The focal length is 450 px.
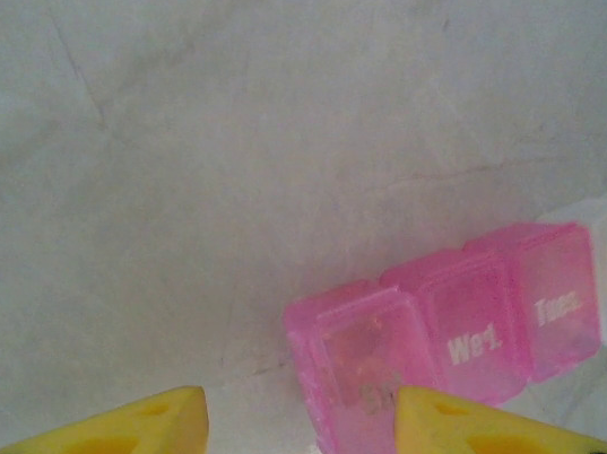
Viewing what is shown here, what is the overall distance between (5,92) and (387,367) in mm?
101

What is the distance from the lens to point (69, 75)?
0.09m

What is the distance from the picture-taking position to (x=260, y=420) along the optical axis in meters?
0.12

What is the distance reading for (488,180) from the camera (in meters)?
0.14

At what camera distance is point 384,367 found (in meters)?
0.10

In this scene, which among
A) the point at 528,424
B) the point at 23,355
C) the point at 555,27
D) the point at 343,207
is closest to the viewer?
the point at 528,424

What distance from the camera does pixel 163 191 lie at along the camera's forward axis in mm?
103

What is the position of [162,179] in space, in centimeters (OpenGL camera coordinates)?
(-3.3, 1.1, -10.2)

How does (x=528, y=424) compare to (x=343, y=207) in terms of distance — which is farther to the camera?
(x=343, y=207)

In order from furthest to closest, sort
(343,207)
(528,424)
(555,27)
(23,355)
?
(555,27) → (343,207) → (23,355) → (528,424)

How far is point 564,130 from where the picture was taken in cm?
14.5

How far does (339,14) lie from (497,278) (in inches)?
3.05

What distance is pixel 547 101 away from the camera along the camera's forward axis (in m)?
0.14

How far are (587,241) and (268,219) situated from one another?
8.6cm

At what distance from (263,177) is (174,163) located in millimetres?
22

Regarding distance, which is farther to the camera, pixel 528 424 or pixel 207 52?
pixel 207 52

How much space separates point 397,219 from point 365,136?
0.082ft

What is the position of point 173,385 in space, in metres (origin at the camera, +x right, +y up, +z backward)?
(-0.032, -0.039, -0.107)

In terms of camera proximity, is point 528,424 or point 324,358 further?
point 324,358

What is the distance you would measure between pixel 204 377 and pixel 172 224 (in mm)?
39

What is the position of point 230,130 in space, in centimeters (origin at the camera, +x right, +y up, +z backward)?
(-1.8, 2.3, -10.7)

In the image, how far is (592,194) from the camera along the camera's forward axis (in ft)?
0.50

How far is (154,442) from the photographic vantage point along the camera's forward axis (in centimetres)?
6.6
